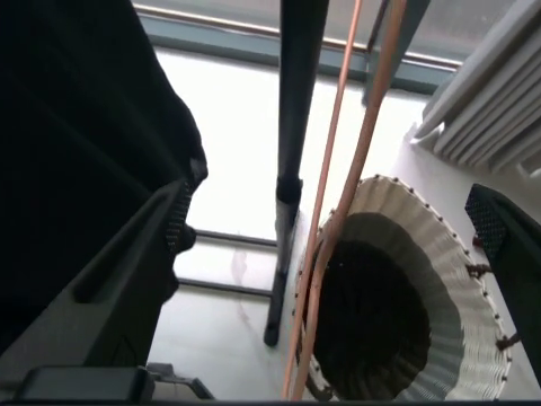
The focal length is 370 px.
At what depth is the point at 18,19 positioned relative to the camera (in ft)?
1.100

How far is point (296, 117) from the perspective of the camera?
0.752ft

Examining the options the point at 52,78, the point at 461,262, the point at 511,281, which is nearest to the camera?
the point at 511,281

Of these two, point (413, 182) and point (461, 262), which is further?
point (413, 182)

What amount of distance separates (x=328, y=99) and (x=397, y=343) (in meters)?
0.816

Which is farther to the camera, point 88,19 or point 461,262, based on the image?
point 461,262

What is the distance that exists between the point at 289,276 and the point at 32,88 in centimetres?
84.5

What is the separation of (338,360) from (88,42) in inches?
36.25

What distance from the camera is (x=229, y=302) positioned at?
110.3 cm

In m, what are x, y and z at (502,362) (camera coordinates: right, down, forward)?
(0.430, 0.296, 0.638)

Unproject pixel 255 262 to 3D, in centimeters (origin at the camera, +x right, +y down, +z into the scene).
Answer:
(-4.4, 18.3, 113.3)

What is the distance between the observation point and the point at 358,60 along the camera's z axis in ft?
3.980

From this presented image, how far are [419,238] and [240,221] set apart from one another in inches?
21.47

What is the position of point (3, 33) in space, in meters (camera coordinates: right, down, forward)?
(-0.227, -0.145, 0.328)

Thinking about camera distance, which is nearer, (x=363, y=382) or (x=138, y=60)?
(x=138, y=60)

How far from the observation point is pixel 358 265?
3.454ft

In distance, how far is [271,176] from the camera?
1198 mm

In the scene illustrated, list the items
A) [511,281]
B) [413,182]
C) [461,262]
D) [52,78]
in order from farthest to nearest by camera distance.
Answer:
[413,182], [461,262], [52,78], [511,281]

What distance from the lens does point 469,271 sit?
0.714m

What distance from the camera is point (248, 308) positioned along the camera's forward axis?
43.36 inches

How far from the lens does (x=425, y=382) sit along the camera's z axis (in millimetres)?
840

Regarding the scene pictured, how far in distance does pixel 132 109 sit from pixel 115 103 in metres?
0.038

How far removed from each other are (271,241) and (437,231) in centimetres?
51.1
